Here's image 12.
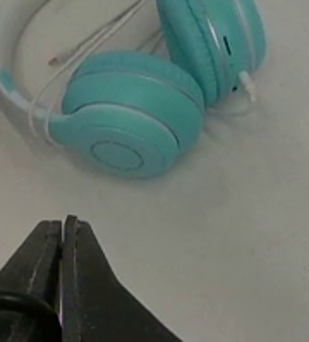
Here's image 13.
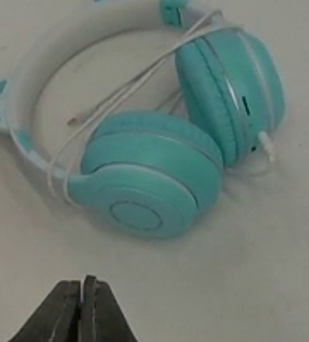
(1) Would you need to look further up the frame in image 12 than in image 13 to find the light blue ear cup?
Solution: yes
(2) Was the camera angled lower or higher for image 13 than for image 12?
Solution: higher
